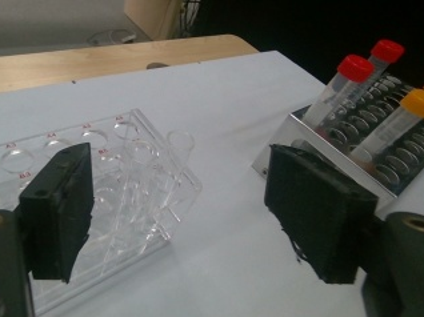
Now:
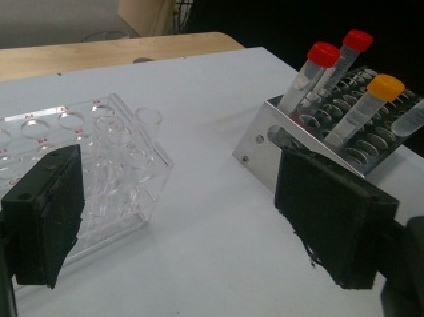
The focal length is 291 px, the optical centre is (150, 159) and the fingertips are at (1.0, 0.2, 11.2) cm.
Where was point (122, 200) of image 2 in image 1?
[146, 221]
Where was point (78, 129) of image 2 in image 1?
[101, 149]
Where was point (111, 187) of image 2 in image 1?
[137, 210]
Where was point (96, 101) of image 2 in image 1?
[119, 118]
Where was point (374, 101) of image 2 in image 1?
[407, 117]
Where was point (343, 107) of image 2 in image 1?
[369, 119]
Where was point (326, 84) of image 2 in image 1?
[350, 95]
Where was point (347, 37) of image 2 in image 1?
[376, 47]
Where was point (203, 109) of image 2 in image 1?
[220, 119]
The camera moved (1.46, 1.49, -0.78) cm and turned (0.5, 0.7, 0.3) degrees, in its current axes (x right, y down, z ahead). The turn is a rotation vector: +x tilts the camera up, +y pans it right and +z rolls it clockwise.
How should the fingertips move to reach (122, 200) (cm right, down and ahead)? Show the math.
In image 1: (146, 221)
Lens distortion: small
Without the rotation = (146, 221) rotated by (-0.5, -0.7, -0.3) degrees = (143, 224)
Disparity in y = 224 - 200 = 24 px
Pixels from centre = 224 - 159 = 65 px
Depth = (focal length * move down - pixels from centre * move ahead) / disparity = (291 * 1.49 - 65 * (-0.78)) / 24 = (433.59 - (-50.7)) / 24 = 484.29 / 24 = 20.2 cm
Right of the camera = (x - centre x) * depth / focal length = (122 - 150) * 20.2 / 291 = -1.9 cm
Down from the camera = (y - centre y) * depth / focal length = (200 - 159) * 20.2 / 291 = 2.8 cm
From the fingertips = (right, down, depth) - fingertips = (-1.9, 2.8, 20.2) - (1.0, 0.2, 11.2) = (-2.9, 2.6, 9.0) cm
Between the fingers? no
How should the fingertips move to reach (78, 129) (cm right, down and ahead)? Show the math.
In image 1: (101, 149)
Lens distortion: small
Without the rotation = (101, 149) rotated by (-0.5, -0.7, -0.3) degrees = (97, 152)
Disparity in y = 152 - 129 = 23 px
Pixels from centre = 152 - 159 = -7 px
Depth = (focal length * move down - pixels from centre * move ahead) / disparity = (291 * 1.49 - (-7) * (-0.78)) / 23 = (433.59 - 5.46) / 23 = 428.13 / 23 = 18.6 cm
Right of the camera = (x - centre x) * depth / focal length = (78 - 150) * 18.6 / 291 = -4.6 cm
Down from the camera = (y - centre y) * depth / focal length = (129 - 159) * 18.6 / 291 = -1.9 cm
From the fingertips = (right, down, depth) - fingertips = (-4.6, -1.9, 18.6) - (1.0, 0.2, 11.2) = (-5.6, -2.1, 7.4) cm
Between the fingers? no
